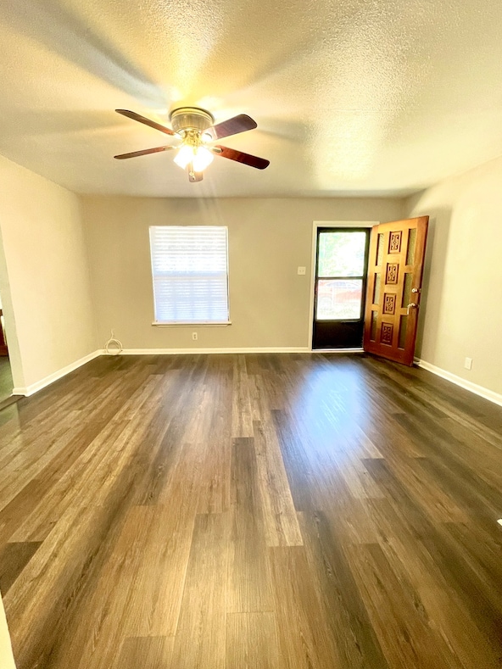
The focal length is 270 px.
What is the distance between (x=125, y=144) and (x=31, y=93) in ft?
2.53

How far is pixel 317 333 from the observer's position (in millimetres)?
4802

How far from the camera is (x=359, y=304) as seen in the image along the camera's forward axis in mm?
4748

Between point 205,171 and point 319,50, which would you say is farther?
point 205,171

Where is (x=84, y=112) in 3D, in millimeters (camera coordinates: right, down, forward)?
(-1210, -1613, 1911)

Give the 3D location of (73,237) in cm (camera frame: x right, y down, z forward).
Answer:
(-261, -142, 387)

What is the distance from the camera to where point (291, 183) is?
3.56m

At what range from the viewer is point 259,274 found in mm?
4400

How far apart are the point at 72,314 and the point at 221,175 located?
286 cm

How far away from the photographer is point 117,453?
2.01m

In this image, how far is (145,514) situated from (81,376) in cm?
274

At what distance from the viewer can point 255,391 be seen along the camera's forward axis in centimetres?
310

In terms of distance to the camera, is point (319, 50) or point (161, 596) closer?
point (161, 596)

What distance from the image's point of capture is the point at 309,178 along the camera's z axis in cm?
338

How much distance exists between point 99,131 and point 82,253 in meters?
2.40

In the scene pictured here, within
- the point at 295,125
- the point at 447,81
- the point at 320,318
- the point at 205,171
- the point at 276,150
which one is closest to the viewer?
the point at 447,81

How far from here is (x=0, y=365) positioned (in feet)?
13.0

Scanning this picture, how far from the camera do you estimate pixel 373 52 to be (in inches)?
58.3

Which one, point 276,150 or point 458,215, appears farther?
point 458,215

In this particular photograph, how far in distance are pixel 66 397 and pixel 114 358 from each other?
146 cm

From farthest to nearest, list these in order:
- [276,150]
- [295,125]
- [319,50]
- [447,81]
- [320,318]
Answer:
[320,318], [276,150], [295,125], [447,81], [319,50]

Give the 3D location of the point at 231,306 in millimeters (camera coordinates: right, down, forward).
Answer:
(-321, -469, 4472)

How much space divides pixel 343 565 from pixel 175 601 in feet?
2.43
